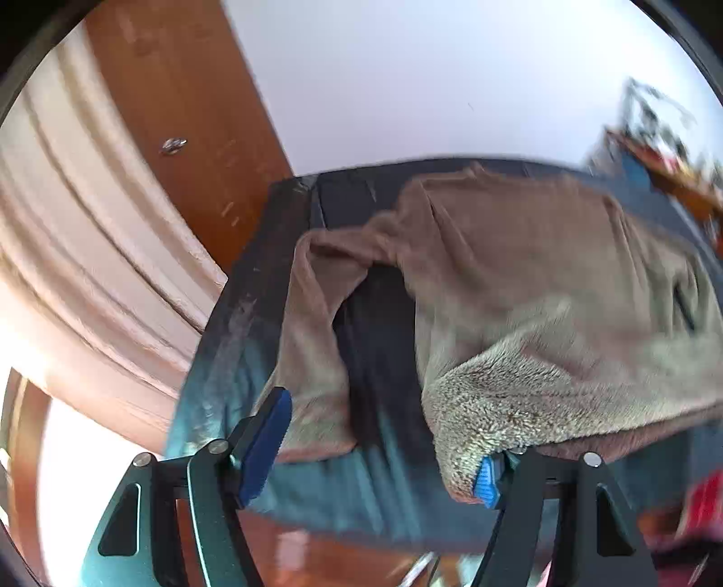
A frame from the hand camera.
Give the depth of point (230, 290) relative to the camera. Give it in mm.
430 mm.
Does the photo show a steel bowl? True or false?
False.
